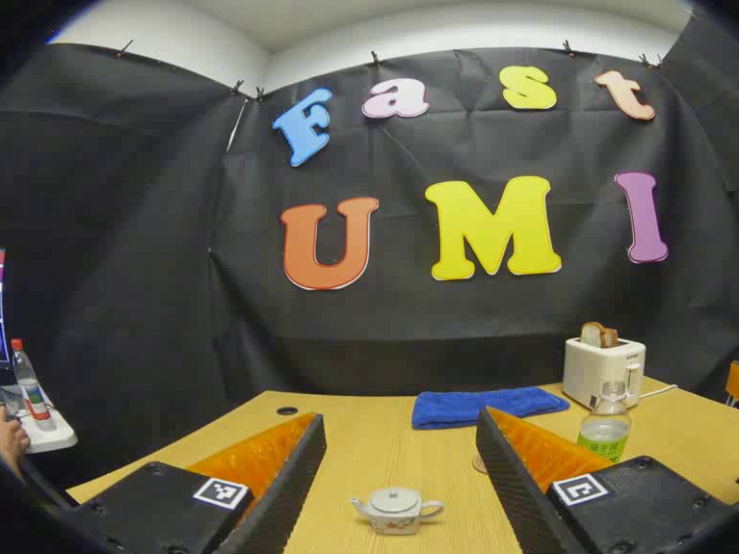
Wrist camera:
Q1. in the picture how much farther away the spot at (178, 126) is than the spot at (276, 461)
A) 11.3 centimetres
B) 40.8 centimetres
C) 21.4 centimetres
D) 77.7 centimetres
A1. D

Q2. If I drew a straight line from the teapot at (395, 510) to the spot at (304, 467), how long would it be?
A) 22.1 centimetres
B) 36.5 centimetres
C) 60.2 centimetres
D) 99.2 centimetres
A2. A

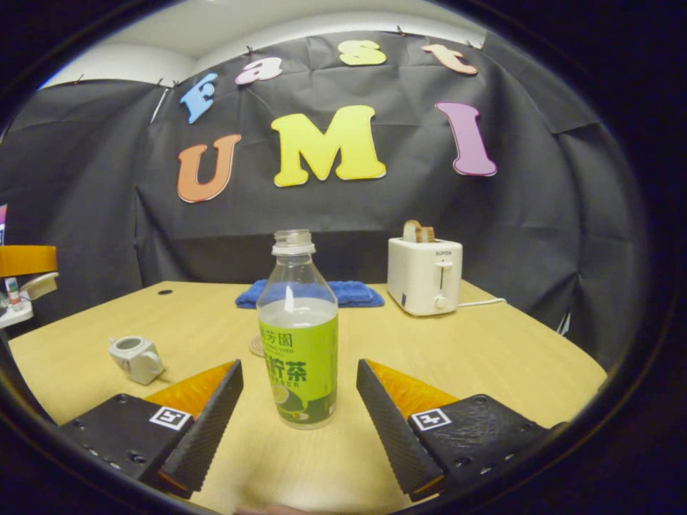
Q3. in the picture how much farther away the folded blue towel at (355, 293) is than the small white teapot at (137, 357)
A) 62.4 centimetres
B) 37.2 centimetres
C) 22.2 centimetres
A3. B

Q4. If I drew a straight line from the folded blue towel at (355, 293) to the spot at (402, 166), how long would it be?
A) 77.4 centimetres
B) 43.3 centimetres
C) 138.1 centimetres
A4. B

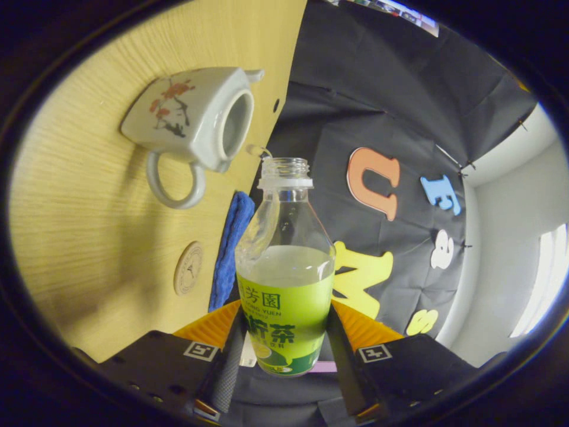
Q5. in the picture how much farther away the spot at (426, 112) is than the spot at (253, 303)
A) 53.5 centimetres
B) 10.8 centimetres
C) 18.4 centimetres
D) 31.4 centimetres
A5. A

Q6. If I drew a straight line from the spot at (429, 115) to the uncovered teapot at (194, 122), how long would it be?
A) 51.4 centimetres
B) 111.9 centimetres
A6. B

